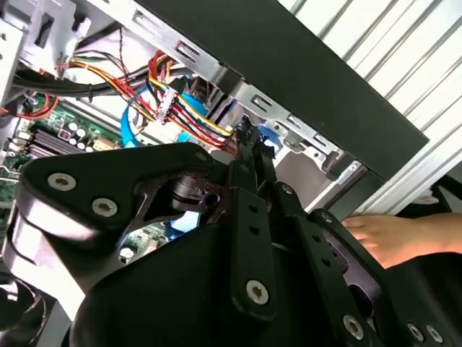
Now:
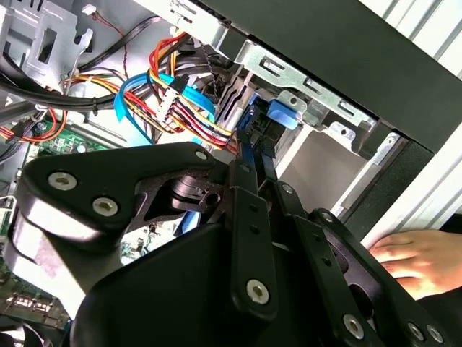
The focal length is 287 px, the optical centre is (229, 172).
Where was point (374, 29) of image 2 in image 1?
[351, 82]
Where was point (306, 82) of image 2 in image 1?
[289, 118]
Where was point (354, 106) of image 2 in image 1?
[326, 139]
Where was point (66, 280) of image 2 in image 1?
on the gripper
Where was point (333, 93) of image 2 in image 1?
[310, 128]
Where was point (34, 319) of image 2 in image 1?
hidden
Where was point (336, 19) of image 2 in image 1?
[320, 72]
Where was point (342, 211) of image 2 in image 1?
hidden
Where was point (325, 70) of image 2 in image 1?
[305, 111]
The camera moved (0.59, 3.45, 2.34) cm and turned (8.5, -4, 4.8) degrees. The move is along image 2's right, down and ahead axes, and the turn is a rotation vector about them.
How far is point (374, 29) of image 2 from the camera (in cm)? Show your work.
Same point in image 1: (351, 82)
Lens distortion: small
With the camera's turn undone = (351, 82) rotated by (-8.5, 4, -4.8) degrees = (364, 114)
Disparity in y = 114 - 29 = 85 px
Pixels from centre = 114 - 172 = -58 px
Depth = (focal length × move down - pixels from centre × move ahead) / disparity = (287 × 3.45 - (-58) × 2.34) / 85 = (990.15 - (-135.72)) / 85 = 1125.87 / 85 = 13.2 cm
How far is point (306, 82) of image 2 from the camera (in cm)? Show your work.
Same point in image 1: (289, 118)
Lens distortion: small
With the camera's turn undone = (289, 118) rotated by (-8.5, 4, -4.8) degrees = (306, 155)
Disparity in y = 155 - 82 = 73 px
Pixels from centre = 155 - 172 = -17 px
Depth = (focal length × move down - pixels from centre × move ahead) / disparity = (287 × 3.45 - (-17) × 2.34) / 73 = (990.15 - (-39.78)) / 73 = 1029.93 / 73 = 14.1 cm
